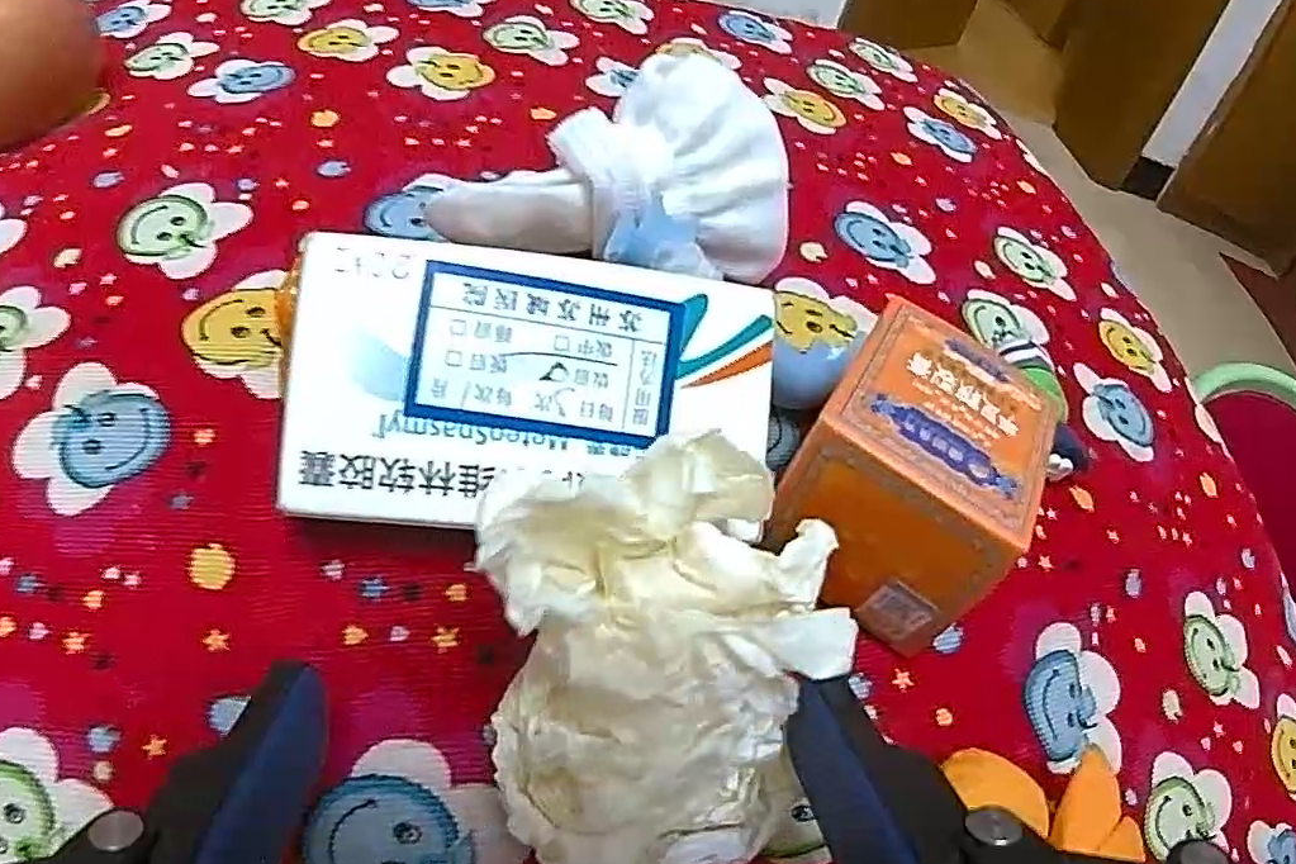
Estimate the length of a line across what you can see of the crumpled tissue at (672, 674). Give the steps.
Actual span ~ 5.6 cm
Edge pixels: (491, 720), (857, 629)
Apparent span = sqrt((857 - 491)**2 + (720 - 629)**2) = 377 px
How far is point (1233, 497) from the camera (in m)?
0.201
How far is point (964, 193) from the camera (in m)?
0.270
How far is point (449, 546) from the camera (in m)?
0.149
